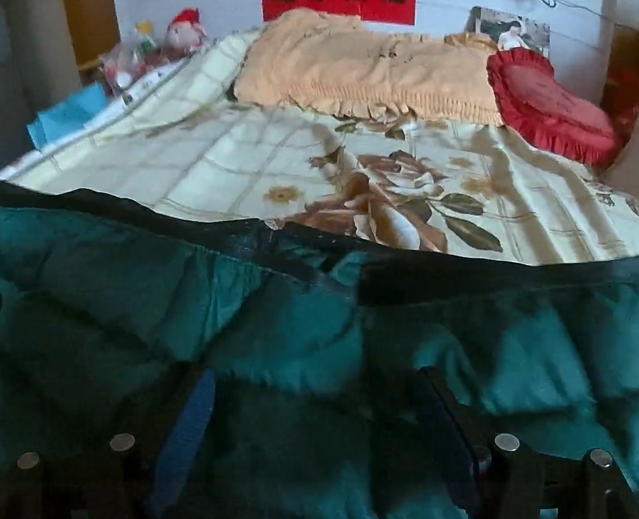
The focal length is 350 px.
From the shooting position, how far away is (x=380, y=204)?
13.44 inches

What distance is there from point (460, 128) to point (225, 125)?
487mm

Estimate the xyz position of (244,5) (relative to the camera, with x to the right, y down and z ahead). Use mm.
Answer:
(-242, -863, 932)

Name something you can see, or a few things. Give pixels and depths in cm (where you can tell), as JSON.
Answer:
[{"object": "green puffer jacket", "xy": [305, 333]}, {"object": "bed", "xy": [503, 219], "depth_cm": 35.2}]

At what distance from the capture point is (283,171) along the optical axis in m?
0.434

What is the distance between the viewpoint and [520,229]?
1.111ft

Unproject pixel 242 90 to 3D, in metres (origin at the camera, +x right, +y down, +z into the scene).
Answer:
(-0.191, -0.432, 0.799)

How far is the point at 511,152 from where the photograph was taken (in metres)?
0.558

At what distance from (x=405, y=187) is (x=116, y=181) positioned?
0.413 metres

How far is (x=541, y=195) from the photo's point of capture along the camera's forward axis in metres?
0.388

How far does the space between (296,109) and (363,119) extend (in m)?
0.156

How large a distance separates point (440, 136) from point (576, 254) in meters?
0.426

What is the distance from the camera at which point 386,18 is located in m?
0.878

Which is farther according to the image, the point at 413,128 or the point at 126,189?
the point at 413,128

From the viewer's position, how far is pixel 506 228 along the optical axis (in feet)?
1.121

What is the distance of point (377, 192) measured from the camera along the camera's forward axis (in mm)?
355

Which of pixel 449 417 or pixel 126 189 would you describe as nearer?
pixel 449 417

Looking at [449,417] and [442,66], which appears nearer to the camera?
[449,417]
